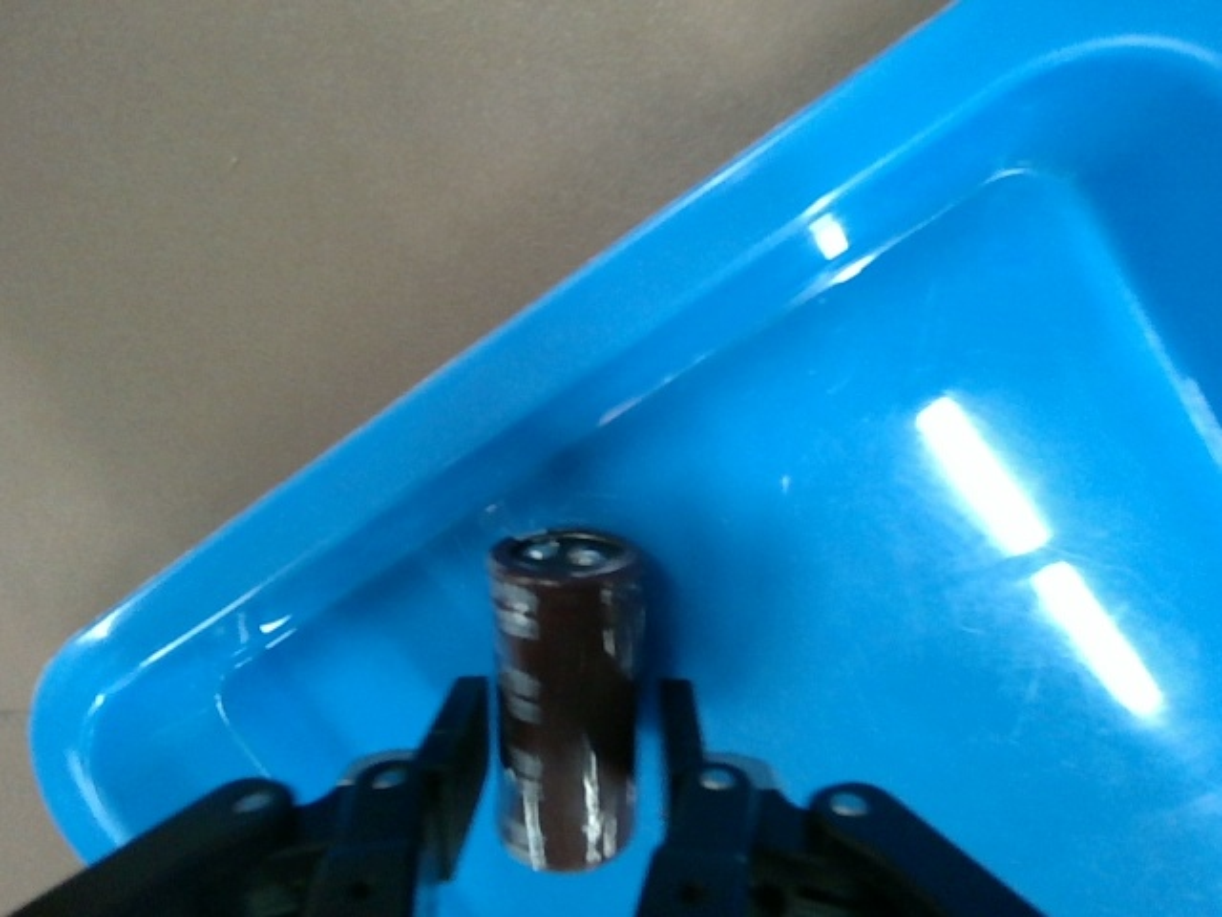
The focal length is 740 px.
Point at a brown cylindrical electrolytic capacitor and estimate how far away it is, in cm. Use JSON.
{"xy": [566, 583], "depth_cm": 12.9}
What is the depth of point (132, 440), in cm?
16.9
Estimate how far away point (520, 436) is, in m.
0.131
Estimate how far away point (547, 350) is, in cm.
11.7
